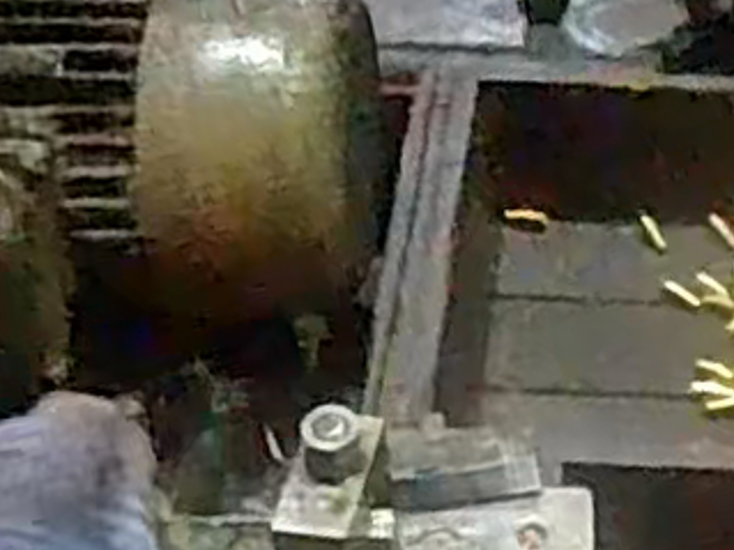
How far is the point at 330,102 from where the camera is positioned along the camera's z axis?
0.689 m

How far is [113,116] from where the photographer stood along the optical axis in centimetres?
69.3

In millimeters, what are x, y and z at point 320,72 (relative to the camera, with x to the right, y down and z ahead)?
(-20, -92, 687)

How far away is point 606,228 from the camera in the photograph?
90.8cm

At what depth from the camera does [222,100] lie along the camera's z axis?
26.77 inches

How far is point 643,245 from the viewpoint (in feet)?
2.956

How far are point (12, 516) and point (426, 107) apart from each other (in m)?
0.515

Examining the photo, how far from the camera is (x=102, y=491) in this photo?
40.0 centimetres

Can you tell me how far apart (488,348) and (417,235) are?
107 millimetres

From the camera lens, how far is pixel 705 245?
0.895m

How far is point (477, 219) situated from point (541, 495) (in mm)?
367

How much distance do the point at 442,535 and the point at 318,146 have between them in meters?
0.213

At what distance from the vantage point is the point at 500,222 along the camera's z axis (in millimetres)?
910

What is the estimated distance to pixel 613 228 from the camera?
907 millimetres

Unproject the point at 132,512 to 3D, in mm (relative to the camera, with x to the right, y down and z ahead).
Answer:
(-60, 62, 410)

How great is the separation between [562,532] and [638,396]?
0.287 m

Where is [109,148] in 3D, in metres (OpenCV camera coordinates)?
(-0.113, -0.057, 0.696)

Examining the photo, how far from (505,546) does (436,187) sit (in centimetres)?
29.8
